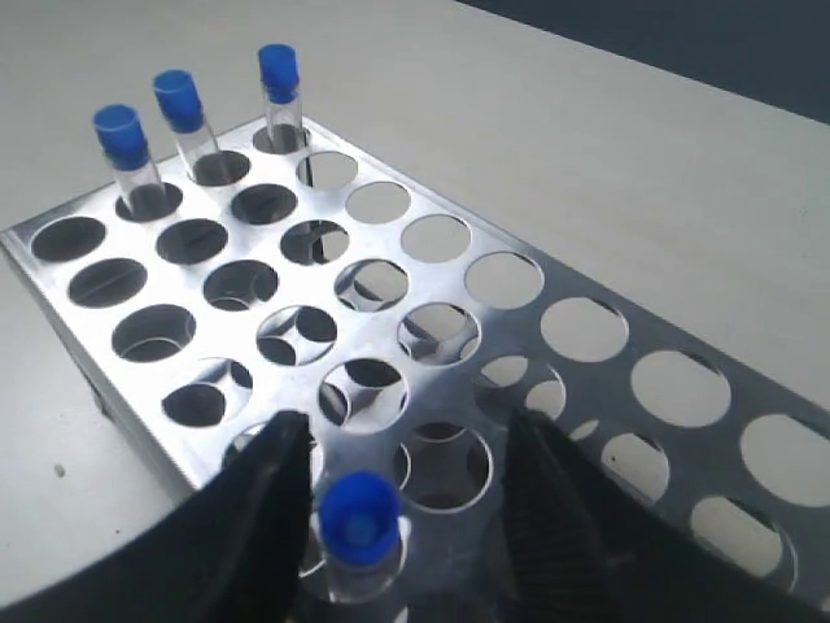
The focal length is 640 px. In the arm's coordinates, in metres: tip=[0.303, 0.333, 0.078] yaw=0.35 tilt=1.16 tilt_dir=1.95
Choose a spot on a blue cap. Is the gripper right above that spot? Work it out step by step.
Blue cap: pixel (361, 505)
Spot straight below the gripper: (412, 495)
Error right in the image: about -0.006 m
Error up in the image: about -0.019 m
Image right, in the arm's axes = (cos(yaw), sin(yaw)) = (cos(0.35), sin(0.35)) = (0.939, 0.343)
Image up, in the arm's axes = (-sin(yaw), cos(yaw)) = (-0.343, 0.939)
Move = error right * image right + error up * image up = -0.006 * (0.939, 0.343) + (-0.019) * (-0.343, 0.939) = (0.001, -0.020) m
New position = tip + move = (0.303, 0.333) + (0.001, -0.020) = (0.304, 0.313) m
Distance to move = sqrt(0.001^2 + (-0.020)^2) = 0.02002 m
Lined up (within 0.02 m)? 0.02002 >= 0.02, so no
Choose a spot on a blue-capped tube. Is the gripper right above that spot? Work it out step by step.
Blue-capped tube: pixel (174, 85)
Spot straight below the gripper: (412, 495)
Error right in the image: about -0.068 m
Error up in the image: about 0.109 m
Image right, in the arm's axes = (cos(yaw), sin(yaw)) = (cos(0.35), sin(0.35)) = (0.939, 0.343)
Image up, in the arm's axes = (-sin(yaw), cos(yaw)) = (-0.343, 0.939)
Move = error right * image right + error up * image up = -0.068 * (0.939, 0.343) + 0.109 * (-0.343, 0.939) = (-0.101, 0.079) m
New position = tip + move = (0.303, 0.333) + (-0.101, 0.079) = (0.202, 0.412) m
Distance to move = sqrt((-0.101)^2 + 0.079^2) = 0.128 m
Lined up (within 0.02 m)? 0.128 >= 0.02, so no
